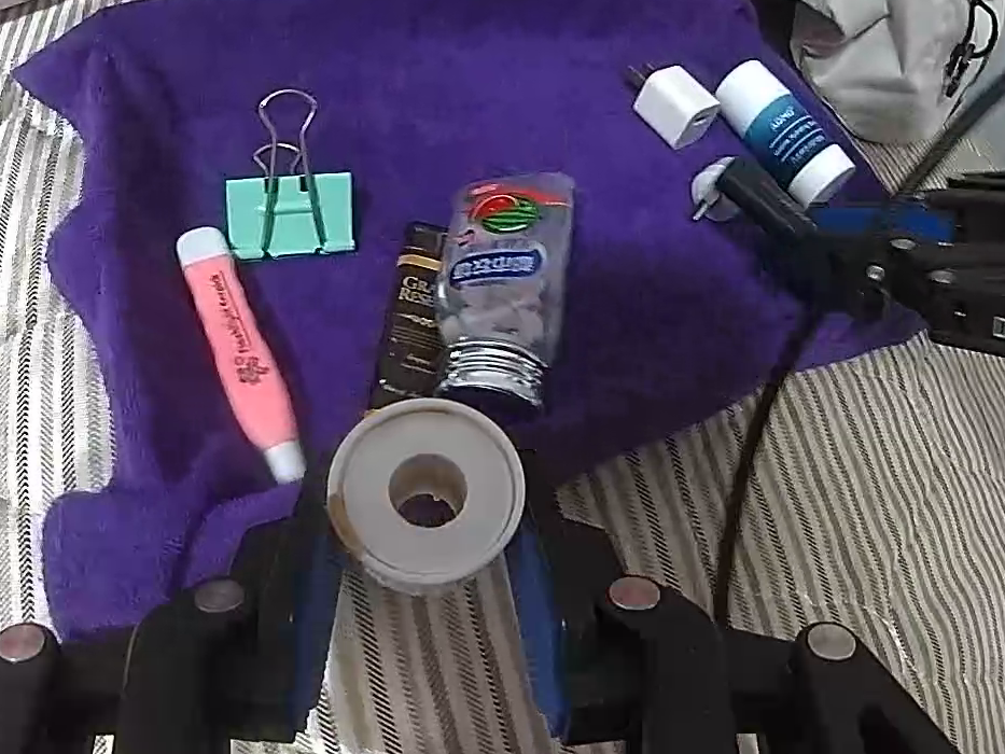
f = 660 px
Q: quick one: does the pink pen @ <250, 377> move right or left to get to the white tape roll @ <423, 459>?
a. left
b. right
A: b.
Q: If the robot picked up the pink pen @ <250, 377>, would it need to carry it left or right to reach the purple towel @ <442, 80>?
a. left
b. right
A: b.
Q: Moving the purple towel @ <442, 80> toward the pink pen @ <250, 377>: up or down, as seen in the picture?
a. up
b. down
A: b.
